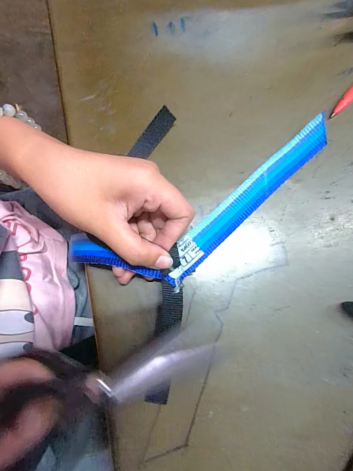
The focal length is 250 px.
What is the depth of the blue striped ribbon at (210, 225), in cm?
21.0
